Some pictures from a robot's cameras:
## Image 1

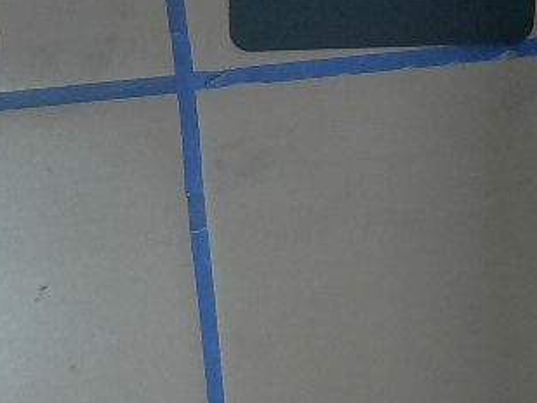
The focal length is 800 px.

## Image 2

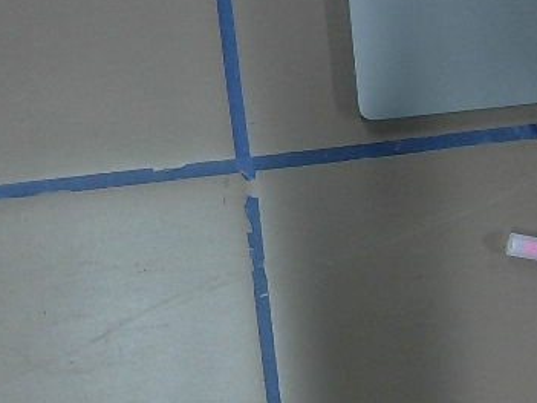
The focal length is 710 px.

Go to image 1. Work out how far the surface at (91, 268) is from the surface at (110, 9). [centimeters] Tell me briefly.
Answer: A straight line from the surface at (91, 268) to the surface at (110, 9) would be 14.7cm long.
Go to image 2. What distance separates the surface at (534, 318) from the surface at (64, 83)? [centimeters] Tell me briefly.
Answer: The vector from the surface at (534, 318) to the surface at (64, 83) has a length of 36.4cm.
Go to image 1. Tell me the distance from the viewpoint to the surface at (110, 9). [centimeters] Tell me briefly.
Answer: The estimated depth of the surface at (110, 9) from the camera is 43.1cm.
